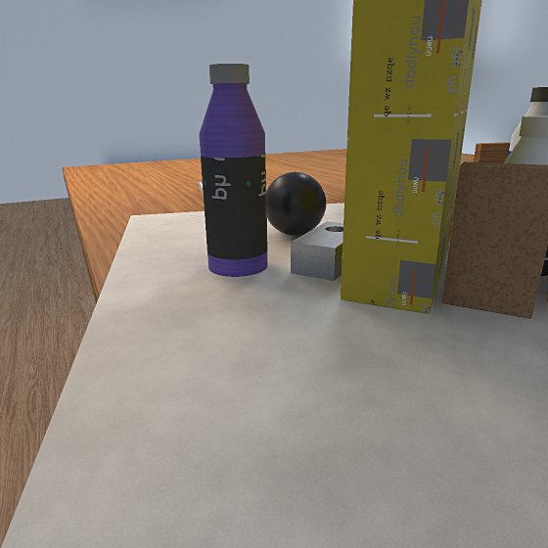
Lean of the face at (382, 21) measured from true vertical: 0 deg
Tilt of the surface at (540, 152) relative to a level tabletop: 65 deg
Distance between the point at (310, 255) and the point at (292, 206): 9.8 cm
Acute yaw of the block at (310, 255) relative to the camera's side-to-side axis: 61 deg
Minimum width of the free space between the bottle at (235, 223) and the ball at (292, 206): 5.4 cm
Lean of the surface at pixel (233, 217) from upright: 0 deg
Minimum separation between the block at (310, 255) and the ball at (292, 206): 2.7 cm
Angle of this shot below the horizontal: 21 deg
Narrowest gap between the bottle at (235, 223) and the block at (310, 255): 2.3 cm
